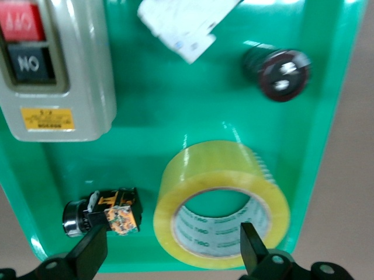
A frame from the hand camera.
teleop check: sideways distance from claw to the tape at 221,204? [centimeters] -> Approximately 4.4 centimeters to the right.
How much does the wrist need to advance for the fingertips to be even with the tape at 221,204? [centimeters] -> Something like 7.1 centimeters.
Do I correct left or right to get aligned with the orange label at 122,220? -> Looks like left.
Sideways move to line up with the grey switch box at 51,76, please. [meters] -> 0.066 meters to the left, roughly.
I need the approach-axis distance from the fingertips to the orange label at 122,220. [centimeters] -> The orange label at 122,220 is 3.9 centimeters ahead.
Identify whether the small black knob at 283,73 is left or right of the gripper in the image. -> It's right for the small black knob at 283,73.
